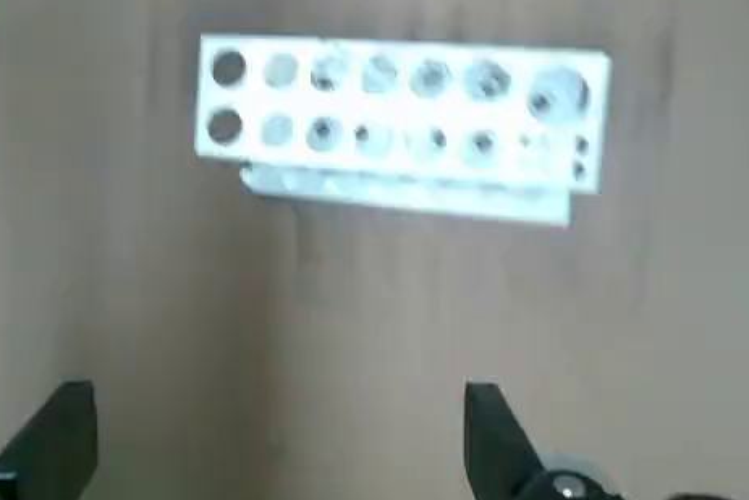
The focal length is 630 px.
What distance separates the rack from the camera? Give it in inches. 13.3 inches
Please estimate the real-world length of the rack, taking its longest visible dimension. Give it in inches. 8.7 inches
